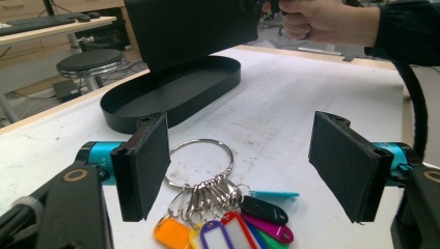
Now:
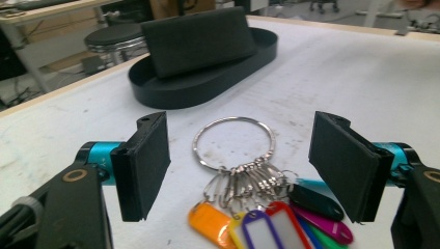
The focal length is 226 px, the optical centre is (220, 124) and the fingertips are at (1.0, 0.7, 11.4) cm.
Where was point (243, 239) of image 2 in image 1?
[201, 246]
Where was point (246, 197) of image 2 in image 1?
[206, 210]
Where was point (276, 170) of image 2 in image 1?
[232, 185]
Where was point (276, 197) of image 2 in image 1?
[230, 208]
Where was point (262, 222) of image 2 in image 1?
[217, 230]
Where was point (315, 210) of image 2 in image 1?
[263, 216]
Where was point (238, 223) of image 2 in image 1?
[197, 233]
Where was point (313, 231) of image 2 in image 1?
[261, 235]
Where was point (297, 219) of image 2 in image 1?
[247, 225]
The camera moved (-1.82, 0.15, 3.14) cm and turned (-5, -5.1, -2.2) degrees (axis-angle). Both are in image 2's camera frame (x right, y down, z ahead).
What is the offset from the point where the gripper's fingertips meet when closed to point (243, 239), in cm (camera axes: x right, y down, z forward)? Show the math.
Match in image 1: (201, 246)
Lens distortion: small
Corrected for the turn = (201, 246) rotated by (5, 5.1, 2.2) degrees = (217, 221)
Disparity in x = 217 − 243 = -26 px
Pixels from centre = 217 − 220 = -3 px
Depth = (focal length × move right − pixels from centre × move ahead) ÷ disparity = (226 × (-1.82) − (-3) × 3.14) ÷ (-26) = (-411.32 − (-9.42)) ÷ (-26) = -401.9 ÷ (-26) = 15.5 cm
Right of the camera = (x − centre x) × depth ÷ focal length = (243 − 220) × 15.5 ÷ 226 = 1.6 cm
Down from the camera = (y − centre y) × depth ÷ focal length = (239 − 124) × 15.5 ÷ 226 = 7.9 cm
Offset = (right, down, depth) − fingertips = (1.6, 7.9, 15.5) − (1.0, 0.7, 11.4) = (0.6, 7.2, 4.1) cm
Would closing now pinch that exact spot? no
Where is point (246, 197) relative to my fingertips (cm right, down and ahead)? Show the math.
Match in image 1: (206, 210)
Lens distortion: small
Corrected for the turn = (206, 210) rotated by (5, 5.1, 2.2) degrees = (223, 188)
Disparity in x = 223 − 246 = -23 px
Pixels from centre = 223 − 220 = 3 px
Depth = (focal length × move right − pixels from centre × move ahead) ÷ disparity = (226 × (-1.82) − 3 × 3.14) ÷ (-23) = (-411.32 − 9.42) ÷ (-23) = -420.74 ÷ (-23) = 18.3 cm
Right of the camera = (x − centre x) × depth ÷ focal length = (246 − 220) × 18.3 ÷ 226 = 2.1 cm
Down from the camera = (y − centre y) × depth ÷ focal length = (197 − 124) × 18.3 ÷ 226 = 5.9 cm
Offset = (right, down, depth) − fingertips = (2.1, 5.9, 18.3) − (1.0, 0.7, 11.4) = (1.1, 5.2, 6.9) cm
Would closing now pinch that exact spot? no
